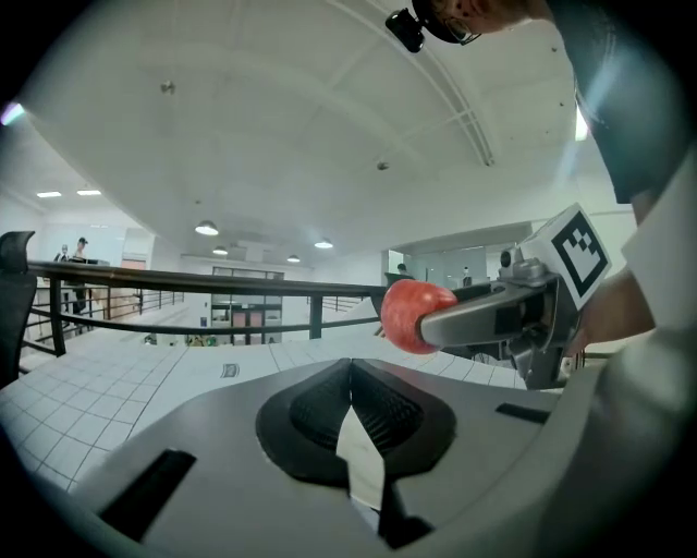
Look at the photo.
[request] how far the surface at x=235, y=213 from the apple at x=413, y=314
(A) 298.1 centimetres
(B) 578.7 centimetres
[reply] B
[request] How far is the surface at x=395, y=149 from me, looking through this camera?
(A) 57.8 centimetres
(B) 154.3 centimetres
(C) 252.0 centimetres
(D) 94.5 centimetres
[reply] C
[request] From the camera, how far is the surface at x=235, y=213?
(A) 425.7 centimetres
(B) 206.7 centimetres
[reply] A
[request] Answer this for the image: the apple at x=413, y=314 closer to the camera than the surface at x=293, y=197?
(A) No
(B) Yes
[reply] B
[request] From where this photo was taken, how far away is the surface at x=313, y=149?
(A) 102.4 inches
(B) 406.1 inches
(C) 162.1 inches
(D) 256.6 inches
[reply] A
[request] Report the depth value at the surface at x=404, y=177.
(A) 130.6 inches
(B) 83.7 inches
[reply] A
